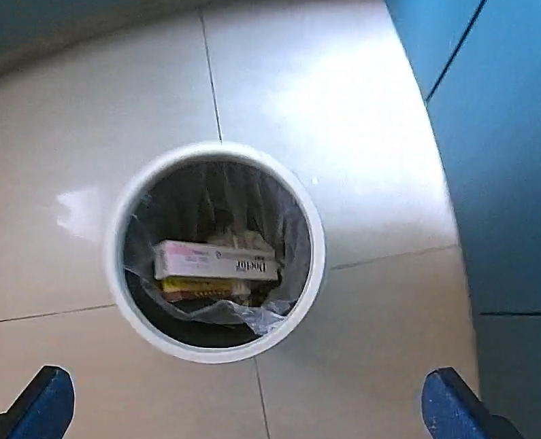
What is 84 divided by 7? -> 84 divided by 7 is 12.
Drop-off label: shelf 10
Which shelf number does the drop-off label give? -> The label gives shelf 10.
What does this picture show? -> A round white bin with a dark liner and some discarded packaging inside stands on a tiled floor, seen from above, with blue panels nearby and dark gripper tips at the lower corners.
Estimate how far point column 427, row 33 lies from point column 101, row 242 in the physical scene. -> 659 millimetres
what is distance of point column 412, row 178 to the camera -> 712 millimetres
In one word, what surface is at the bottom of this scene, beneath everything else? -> Floor
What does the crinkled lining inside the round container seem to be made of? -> Thin dark plastic
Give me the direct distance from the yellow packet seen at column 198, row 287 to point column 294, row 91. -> 411 millimetres
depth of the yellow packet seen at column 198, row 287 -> 572 millimetres
